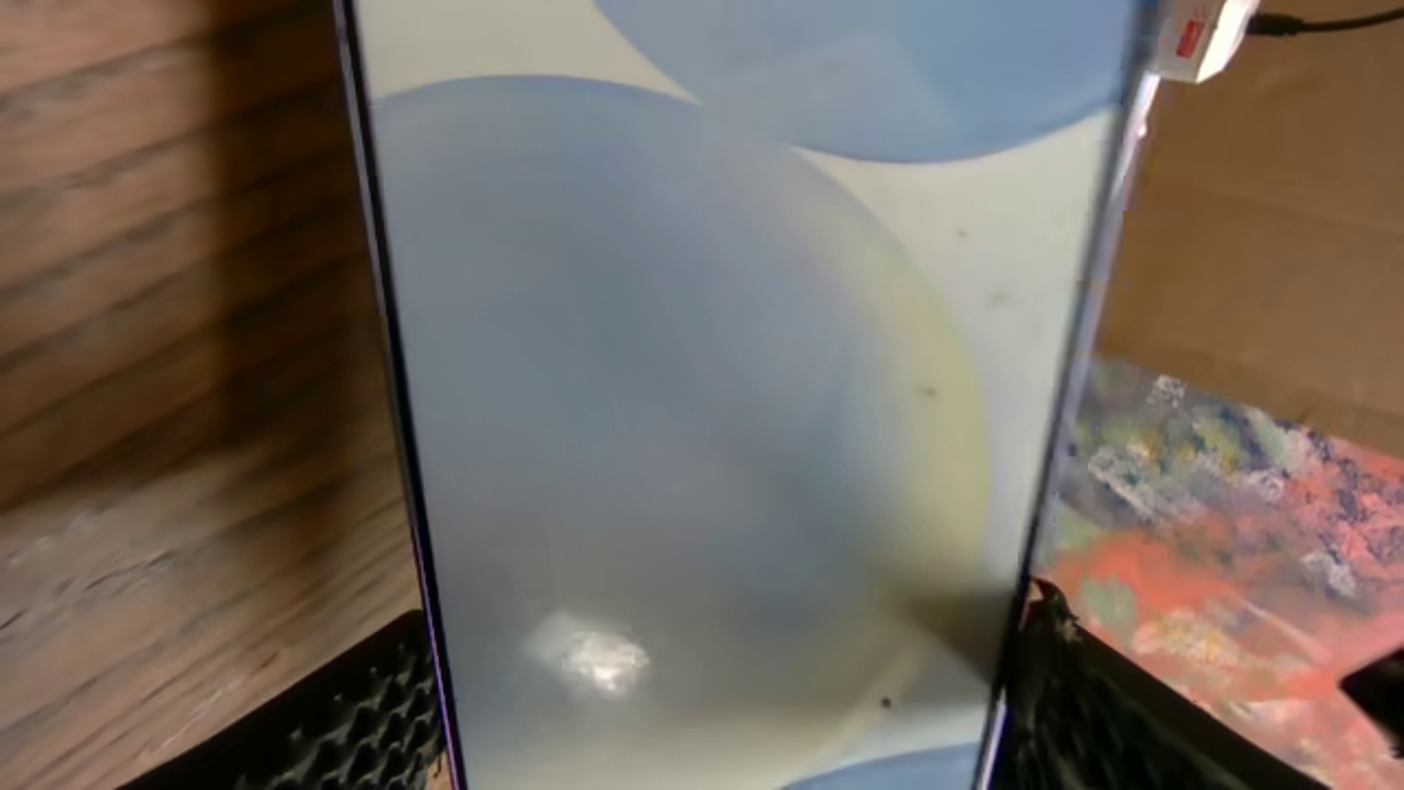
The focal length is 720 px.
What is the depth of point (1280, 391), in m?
0.719
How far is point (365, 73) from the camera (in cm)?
6.4
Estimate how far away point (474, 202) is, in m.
0.069
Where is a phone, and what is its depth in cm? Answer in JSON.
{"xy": [742, 222], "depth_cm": 6.9}
